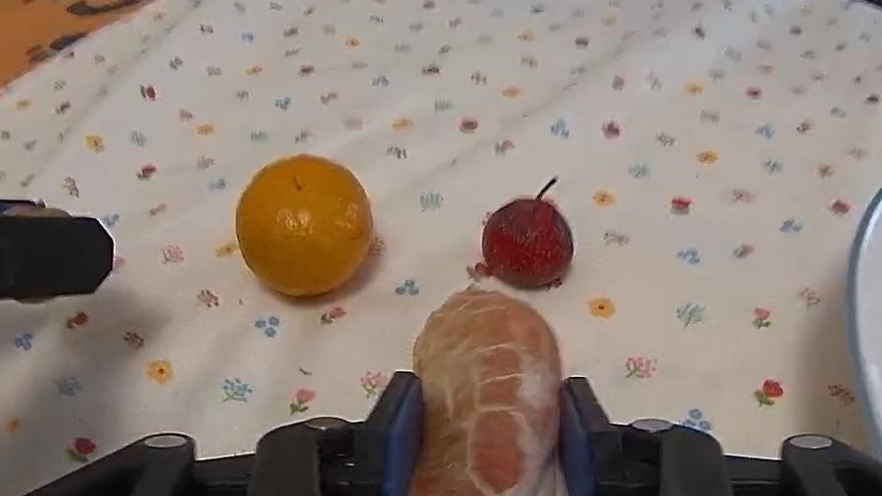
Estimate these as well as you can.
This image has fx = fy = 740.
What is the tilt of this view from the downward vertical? ~49°
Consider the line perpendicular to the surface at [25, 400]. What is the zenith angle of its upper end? ~0°
